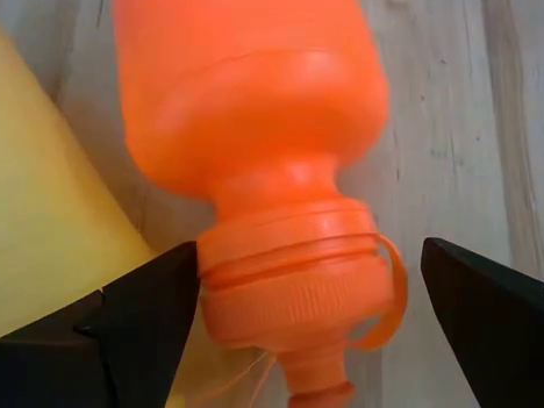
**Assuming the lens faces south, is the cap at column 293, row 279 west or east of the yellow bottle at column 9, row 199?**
west

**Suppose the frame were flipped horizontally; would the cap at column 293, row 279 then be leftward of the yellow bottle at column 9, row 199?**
yes

